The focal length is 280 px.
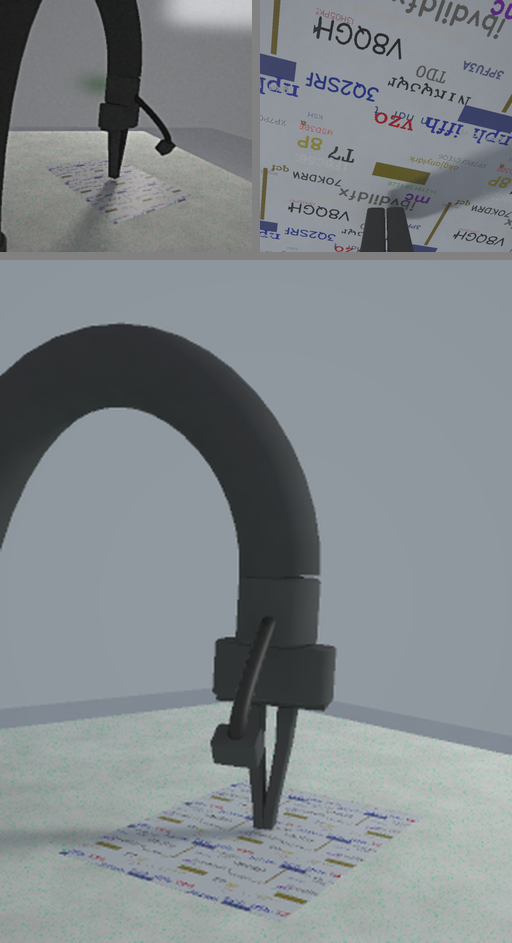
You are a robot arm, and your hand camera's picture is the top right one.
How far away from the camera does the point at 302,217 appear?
0.14 metres

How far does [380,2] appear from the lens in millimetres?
86

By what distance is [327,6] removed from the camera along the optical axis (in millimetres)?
86

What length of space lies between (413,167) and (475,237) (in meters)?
0.06

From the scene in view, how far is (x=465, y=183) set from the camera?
0.13m

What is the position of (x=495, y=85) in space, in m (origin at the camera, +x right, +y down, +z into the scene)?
(0.041, -0.015, 0.103)

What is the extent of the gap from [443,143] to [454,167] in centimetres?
1.5

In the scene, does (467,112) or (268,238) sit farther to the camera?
(268,238)

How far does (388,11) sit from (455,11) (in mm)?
21

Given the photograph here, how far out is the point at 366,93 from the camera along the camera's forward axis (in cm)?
10.3

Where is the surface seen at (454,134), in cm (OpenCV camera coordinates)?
(2.8, 0.4, 11.4)

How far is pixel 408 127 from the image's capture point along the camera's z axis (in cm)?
11.1

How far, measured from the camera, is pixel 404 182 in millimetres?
127

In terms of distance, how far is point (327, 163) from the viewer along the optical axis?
0.12 m

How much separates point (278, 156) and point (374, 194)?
0.05 m

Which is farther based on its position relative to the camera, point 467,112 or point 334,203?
point 334,203

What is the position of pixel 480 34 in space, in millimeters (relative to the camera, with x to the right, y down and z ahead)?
(32, -31, 92)

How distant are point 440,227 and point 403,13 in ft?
0.36

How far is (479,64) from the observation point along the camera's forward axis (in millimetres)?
98

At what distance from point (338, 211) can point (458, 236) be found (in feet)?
0.22
